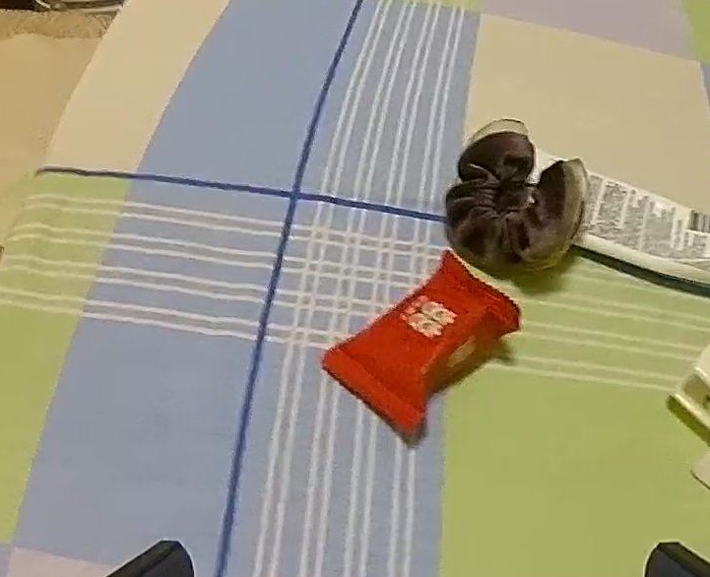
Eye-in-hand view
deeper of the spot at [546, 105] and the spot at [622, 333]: the spot at [546, 105]
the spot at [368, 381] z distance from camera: 262 millimetres
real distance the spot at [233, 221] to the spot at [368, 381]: 99 millimetres
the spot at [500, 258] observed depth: 303 millimetres
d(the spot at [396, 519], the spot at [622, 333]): 128 millimetres
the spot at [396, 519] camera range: 242 millimetres
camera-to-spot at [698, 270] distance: 305 millimetres
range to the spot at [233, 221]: 315 millimetres
